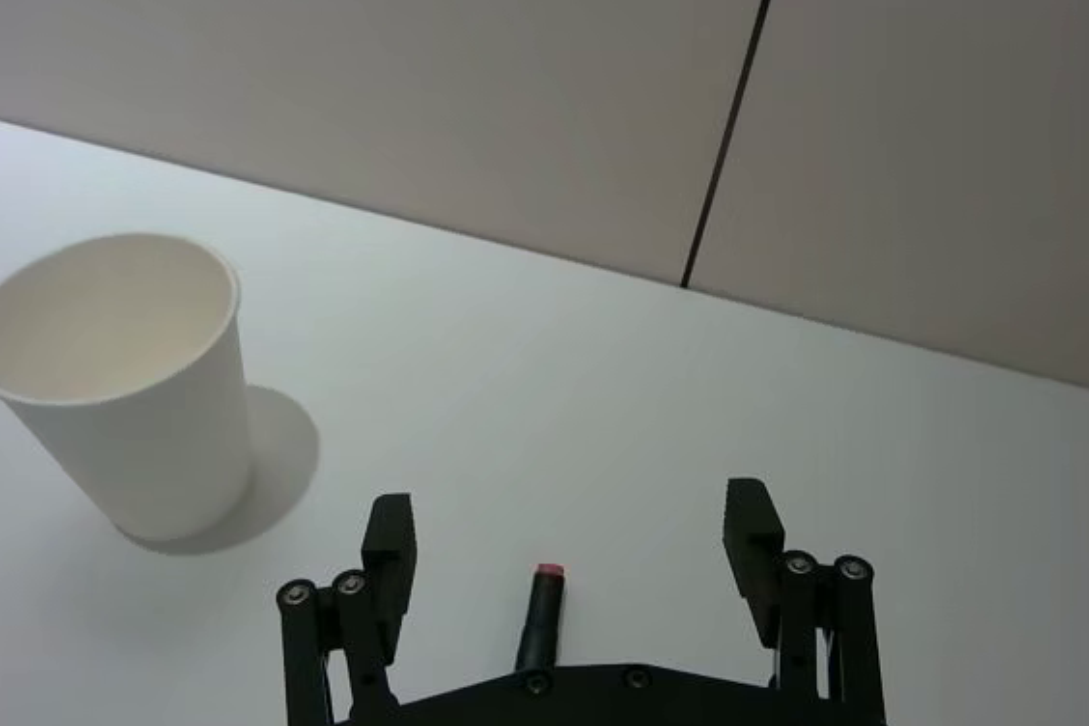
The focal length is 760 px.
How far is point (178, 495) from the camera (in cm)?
30.7
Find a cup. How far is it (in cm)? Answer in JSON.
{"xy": [107, 342], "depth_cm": 31.6}
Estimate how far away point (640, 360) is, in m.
0.43
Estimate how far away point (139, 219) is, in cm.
48.6
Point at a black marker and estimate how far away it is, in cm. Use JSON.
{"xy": [541, 634], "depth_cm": 30.3}
